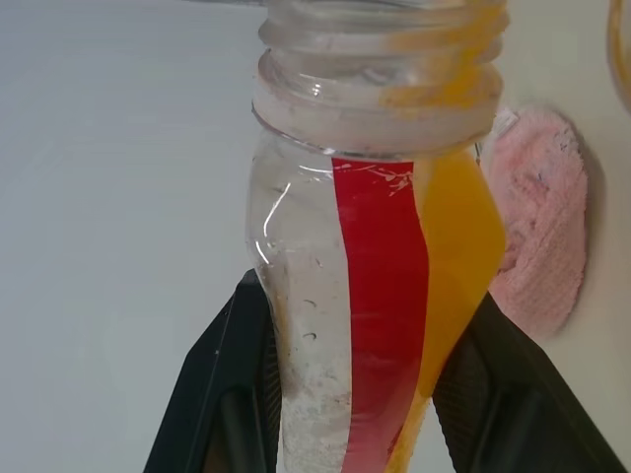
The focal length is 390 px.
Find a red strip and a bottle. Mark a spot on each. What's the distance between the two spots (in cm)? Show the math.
Red strip: at (399, 300), depth ≈ 6.2 cm
Bottle: at (376, 314), depth ≈ 6.3 cm
Difference in the image plane ≈ 0.4 cm
Depth difference = 6.3 - 6.2 = 0.1 cm
Straight-line distance = √(difference in the image plane² + depth difference²) = √(0.4² + 0.1²) = 0.4 cm
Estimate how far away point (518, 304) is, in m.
0.295
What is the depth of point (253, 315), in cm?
7.1
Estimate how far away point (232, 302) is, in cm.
7.5
